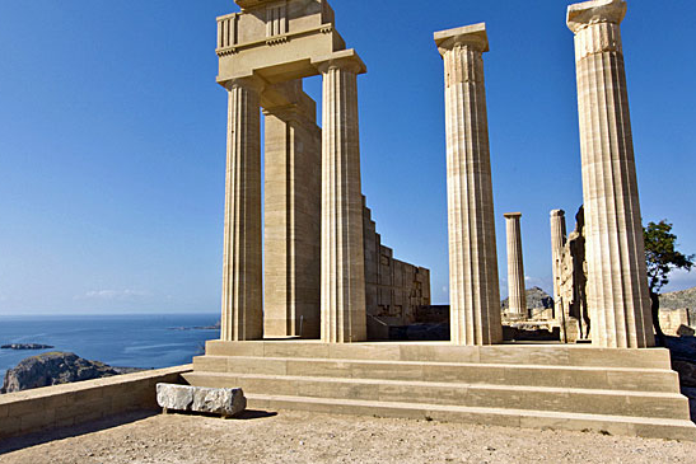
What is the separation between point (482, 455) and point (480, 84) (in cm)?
869

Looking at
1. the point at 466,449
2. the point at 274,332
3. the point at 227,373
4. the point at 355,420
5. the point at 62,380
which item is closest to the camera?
the point at 466,449

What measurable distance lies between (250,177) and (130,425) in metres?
7.08

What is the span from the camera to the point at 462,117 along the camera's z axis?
12.2m

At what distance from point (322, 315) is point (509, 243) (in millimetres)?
17821

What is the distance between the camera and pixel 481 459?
7401 millimetres

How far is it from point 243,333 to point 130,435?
4.78 metres

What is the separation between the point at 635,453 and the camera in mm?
7505

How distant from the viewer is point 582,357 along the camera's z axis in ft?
32.3

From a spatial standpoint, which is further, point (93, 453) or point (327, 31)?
point (327, 31)

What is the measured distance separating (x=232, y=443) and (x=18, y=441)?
3.72 meters

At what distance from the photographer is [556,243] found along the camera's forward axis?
1081 inches

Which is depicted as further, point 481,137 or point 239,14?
point 239,14

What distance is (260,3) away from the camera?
1521 cm

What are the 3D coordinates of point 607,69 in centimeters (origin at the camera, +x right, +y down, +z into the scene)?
(577, -363, 1062)

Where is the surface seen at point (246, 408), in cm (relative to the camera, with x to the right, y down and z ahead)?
(-223, 389, 1155)

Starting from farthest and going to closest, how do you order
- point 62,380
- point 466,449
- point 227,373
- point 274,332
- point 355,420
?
point 62,380, point 274,332, point 227,373, point 355,420, point 466,449

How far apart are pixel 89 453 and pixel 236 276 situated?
6.41m

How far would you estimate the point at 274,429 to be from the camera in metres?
9.77

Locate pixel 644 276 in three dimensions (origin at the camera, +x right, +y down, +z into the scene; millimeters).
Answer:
(6202, 924, 10130)

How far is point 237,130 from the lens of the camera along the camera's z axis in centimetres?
1485

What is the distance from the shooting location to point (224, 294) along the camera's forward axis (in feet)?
47.5

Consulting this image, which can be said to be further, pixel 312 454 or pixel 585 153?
pixel 585 153
